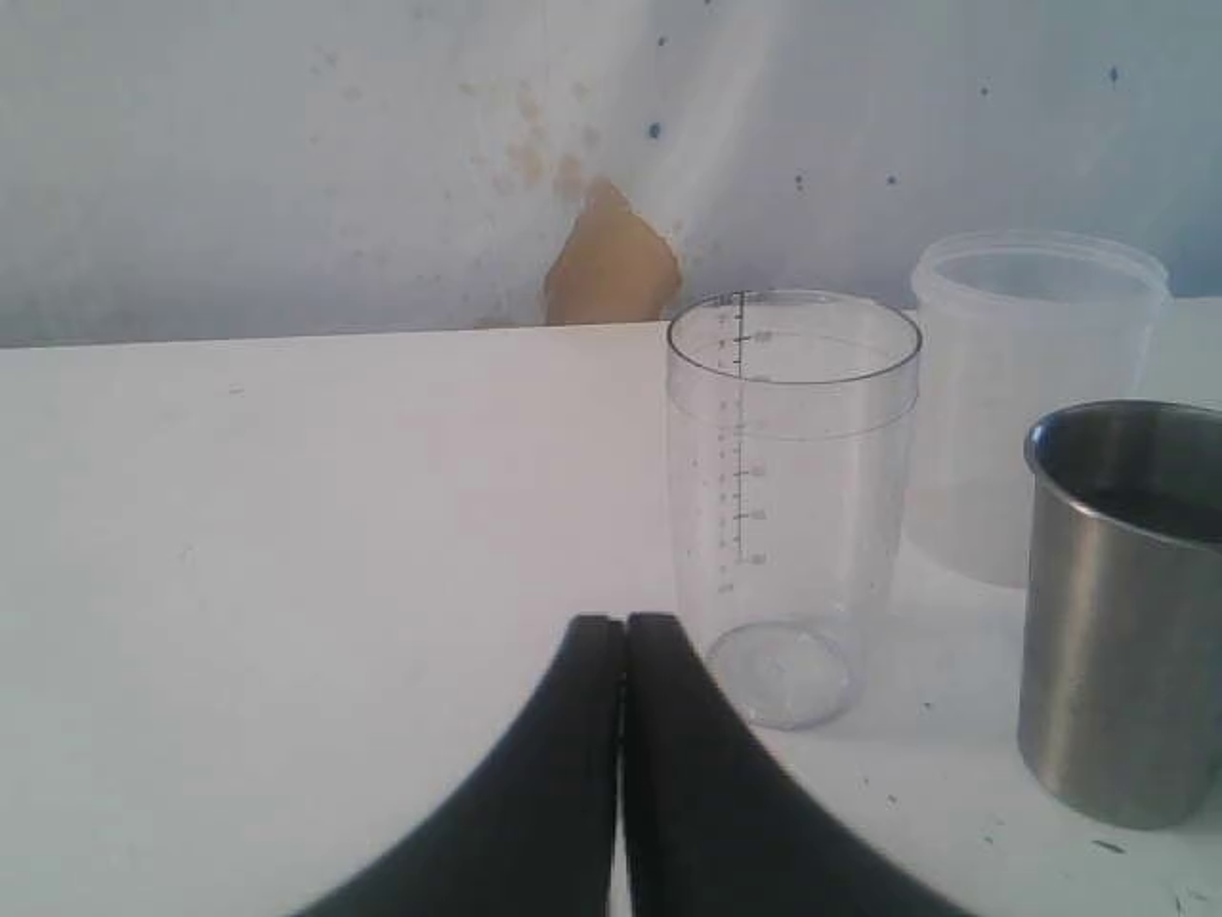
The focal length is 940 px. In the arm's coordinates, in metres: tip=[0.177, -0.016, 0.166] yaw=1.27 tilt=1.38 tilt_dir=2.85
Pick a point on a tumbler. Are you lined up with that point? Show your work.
Tumbler: pixel (1127, 608)
Where the gripper would land if lowered vertically: below the picture
Offset right in the picture ~ 0.143 m
Offset up in the picture ~ 0.117 m
Picture right, in the arm's axes = (cos(yaw), sin(yaw)) = (cos(1.27), sin(1.27)) = (0.296, 0.955)
Picture up, in the arm's axes = (-sin(yaw), cos(yaw)) = (-0.955, 0.296)
Move = offset right * picture right + offset up * picture up = 0.143 * (0.296, 0.955) + 0.117 * (-0.955, 0.296) = (-0.069, 0.171) m
Goal = tip + move = (0.177, -0.016) + (-0.069, 0.171) = (0.108, 0.155) m
Length of the move = sqrt((-0.069)**2 + 0.171**2) = 0.184 m
Lined up (within 0.02 m)? 0.184 >= 0.02, so no
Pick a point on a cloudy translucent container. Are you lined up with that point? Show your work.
Cloudy translucent container: pixel (1032, 392)
Where the gripper would land if lowered vertically: below the picture
Offset right in the picture ~ 0.162 m
Offset up in the picture ~ 0.237 m
Picture right, in the arm's axes = (cos(yaw), sin(yaw)) = (cos(1.27), sin(1.27)) = (0.296, 0.955)
Picture up, in the arm's axes = (-sin(yaw), cos(yaw)) = (-0.955, 0.296)
Move = offset right * picture right + offset up * picture up = 0.162 * (0.296, 0.955) + 0.237 * (-0.955, 0.296) = (-0.178, 0.225) m
Goal = tip + move = (0.177, -0.016) + (-0.178, 0.225) = (-0.001, 0.209) m
Length of the move = sqrt((-0.178)**2 + 0.225**2) = 0.287 m
Lined up (within 0.02 m)? 0.287 >= 0.02, so no
